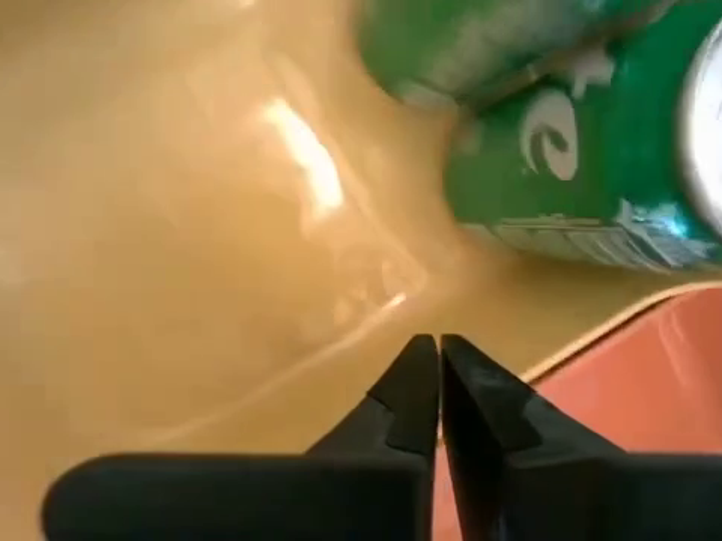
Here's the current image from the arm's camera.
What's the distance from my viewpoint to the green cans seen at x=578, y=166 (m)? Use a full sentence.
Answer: In camera coordinates, the green cans seen at x=578, y=166 has a depth of 0.11 m.
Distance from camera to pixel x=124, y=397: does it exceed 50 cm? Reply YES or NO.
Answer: NO
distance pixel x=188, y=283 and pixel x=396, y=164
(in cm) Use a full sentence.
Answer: The segment joining pixel x=188, y=283 and pixel x=396, y=164 has a length of 9 cm.
